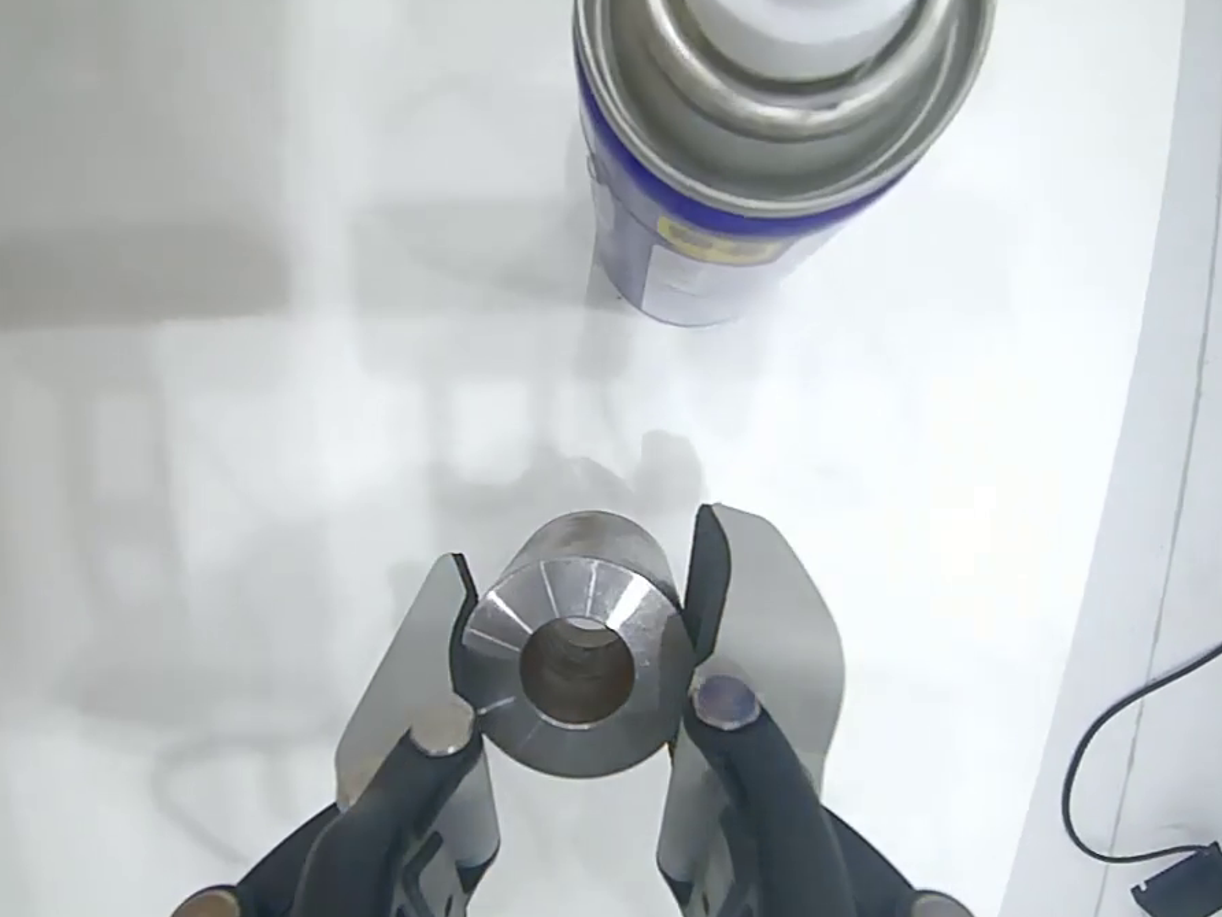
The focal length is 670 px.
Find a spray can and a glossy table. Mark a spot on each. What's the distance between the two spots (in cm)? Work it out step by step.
Spray can: pixel (774, 69), depth ≈ 6.1 cm
Glossy table: pixel (199, 384), depth ≈ 17.0 cm
Gap across the image ≈ 12.0 cm
Depth gap = 17.0 − 6.1 = 10.9 cm
Distance = √(gap across the image² + depth gap²) = √(12.0² + 10.9²) = 16.2 cm
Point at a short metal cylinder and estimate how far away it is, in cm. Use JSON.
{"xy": [576, 670], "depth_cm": 9.9}
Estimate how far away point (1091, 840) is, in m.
0.796
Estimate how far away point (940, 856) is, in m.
0.185
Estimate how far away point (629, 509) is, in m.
0.171
